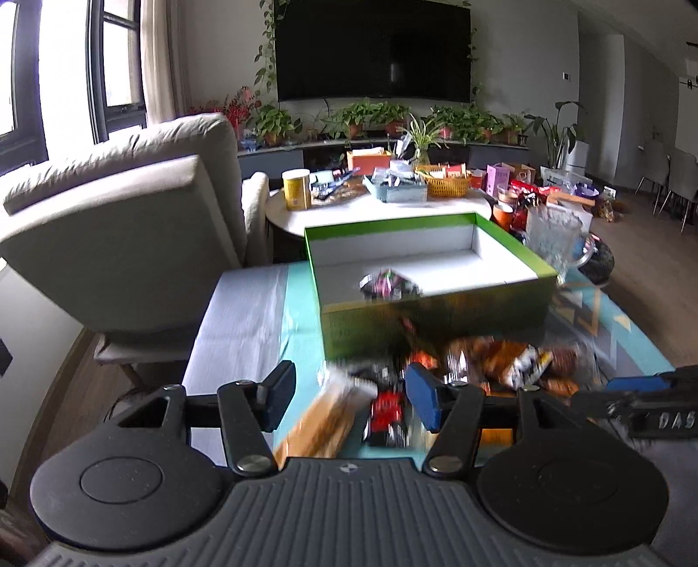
Depth estimate for the wall-mounted television at (373,50), please. (in centimetres) 203 cm
Depth check: is the green box at (436,319) in front of the beige armchair at (127,227) from the camera's point of view? Answer yes or no. Yes
I'm wondering how far the beige armchair at (127,227) is from the wall-mounted television at (373,50). (in centimetres) 242 cm
Is the point at (263,156) nearer than 300 cm to the camera or not? Answer yes or no. Yes
What's the length of the vector from the green box at (436,319) to the point at (349,343)? (in centimetres) 9 cm
I want to know how far the point at (499,121) is from the camera. (in centimetres) 230 cm
Next, the distance between the point at (499,121) and the point at (413,138). (in centimetres) 170 cm
What distance separates the point at (462,391) from the camera? (in centimetres) 10 cm
